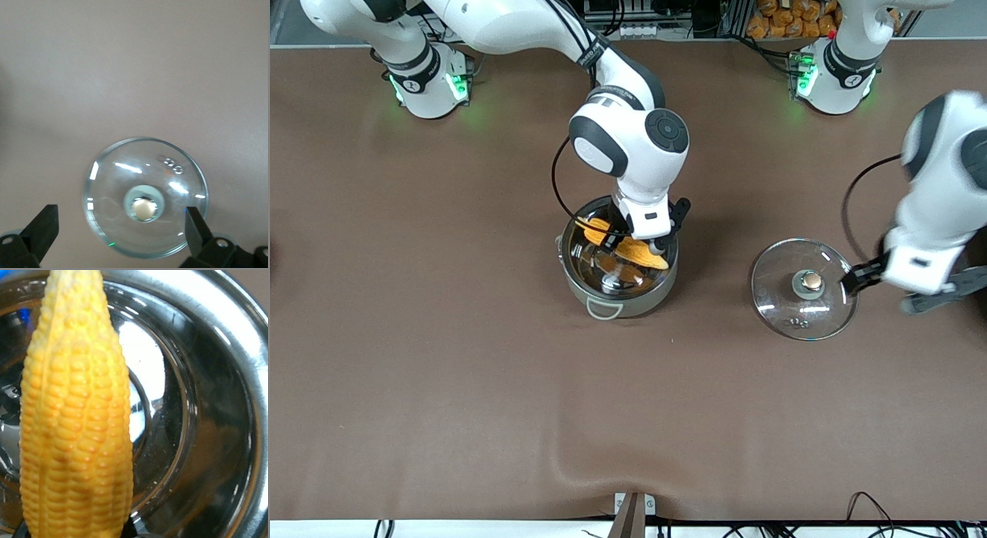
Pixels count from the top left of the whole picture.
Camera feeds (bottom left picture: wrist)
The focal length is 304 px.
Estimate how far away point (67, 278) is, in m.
0.106
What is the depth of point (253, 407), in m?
0.155
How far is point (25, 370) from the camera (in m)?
0.110
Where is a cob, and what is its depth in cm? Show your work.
Pixel: (78, 436)
Endpoints: (20, 417), (129, 417)
Size in pixels = 129 - 20 = 109 px
Actual size ~ 4.1 cm
Distance from the camera = focal length * actual size / size in pixels = 304 * 4.1 / 109 = 11.4 cm
